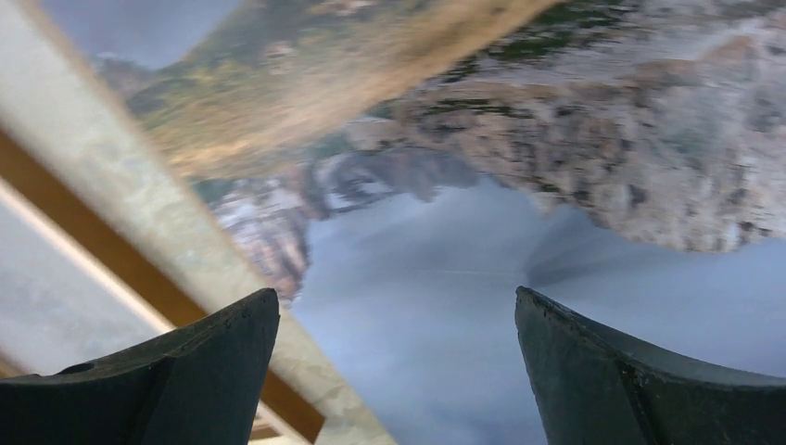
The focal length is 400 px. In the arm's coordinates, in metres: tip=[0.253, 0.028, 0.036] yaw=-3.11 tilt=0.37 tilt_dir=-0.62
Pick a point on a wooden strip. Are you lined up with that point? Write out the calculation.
Wooden strip: at (23, 171)
Spot straight below the gripper: (412, 262)
Gap right in the picture ~ -0.196 m
Gap up in the picture ~ 0.017 m
Picture right, in the arm's axes = (cos(yaw), sin(yaw)) = (cos(-3.11), sin(-3.11)) = (-1.000, -0.032)
Picture up, in the arm's axes = (-sin(yaw), cos(yaw)) = (0.032, -1.000)
Move = gap right * picture right + gap up * picture up = -0.196 * (-1.000, -0.032) + 0.017 * (0.032, -1.000) = (0.197, -0.011) m
Goal = tip + move = (0.253, 0.028) + (0.197, -0.011) = (0.450, 0.017) m
Length of the move = sqrt(0.197**2 + (-0.011)**2) = 0.197 m
Lined up (within 0.02 m)? 0.197 >= 0.02, so no
